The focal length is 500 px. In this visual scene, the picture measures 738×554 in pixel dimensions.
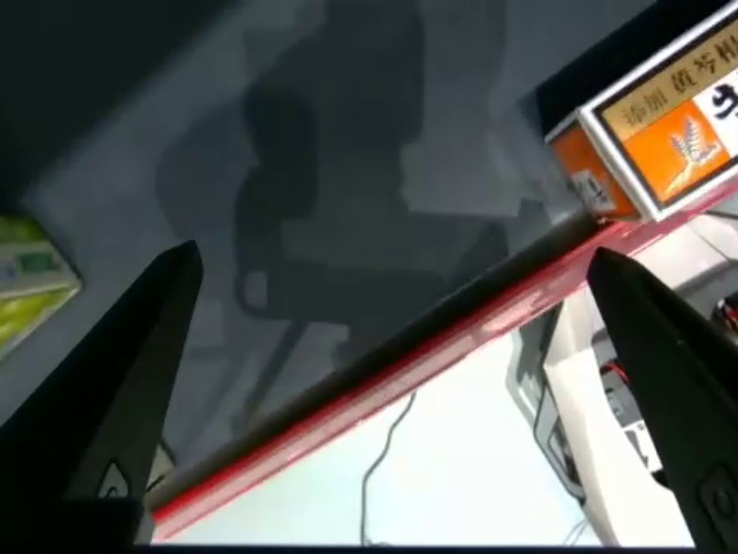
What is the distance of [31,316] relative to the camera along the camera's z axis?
8.09 inches

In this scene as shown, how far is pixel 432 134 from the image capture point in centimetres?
18.7

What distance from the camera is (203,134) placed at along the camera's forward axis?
0.195 meters

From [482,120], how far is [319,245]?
3.01 inches

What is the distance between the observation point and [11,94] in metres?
0.205

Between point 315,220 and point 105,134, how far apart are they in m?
0.092

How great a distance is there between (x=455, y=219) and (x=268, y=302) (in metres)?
0.082

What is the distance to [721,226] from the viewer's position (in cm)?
80.5

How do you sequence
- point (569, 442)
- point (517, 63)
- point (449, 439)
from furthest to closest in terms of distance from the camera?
point (449, 439) > point (569, 442) > point (517, 63)

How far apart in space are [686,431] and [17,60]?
256 mm

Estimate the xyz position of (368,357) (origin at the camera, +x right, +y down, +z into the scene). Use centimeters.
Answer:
(-0.1, 3.3, 20.7)

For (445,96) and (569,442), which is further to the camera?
(569,442)

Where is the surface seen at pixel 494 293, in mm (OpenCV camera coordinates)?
(49, 7, 200)

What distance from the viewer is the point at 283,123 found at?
19.2cm

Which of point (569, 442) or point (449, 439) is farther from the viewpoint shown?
point (449, 439)

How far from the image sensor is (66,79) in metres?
0.201

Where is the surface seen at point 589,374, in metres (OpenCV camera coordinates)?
(0.368, 0.165, 0.851)

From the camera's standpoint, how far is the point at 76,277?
0.211m

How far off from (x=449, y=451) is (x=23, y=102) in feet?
3.368

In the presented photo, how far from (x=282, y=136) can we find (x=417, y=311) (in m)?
0.086

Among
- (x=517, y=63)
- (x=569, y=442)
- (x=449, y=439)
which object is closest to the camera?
(x=517, y=63)

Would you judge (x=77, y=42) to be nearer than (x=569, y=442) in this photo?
Yes

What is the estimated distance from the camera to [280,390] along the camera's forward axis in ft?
0.693
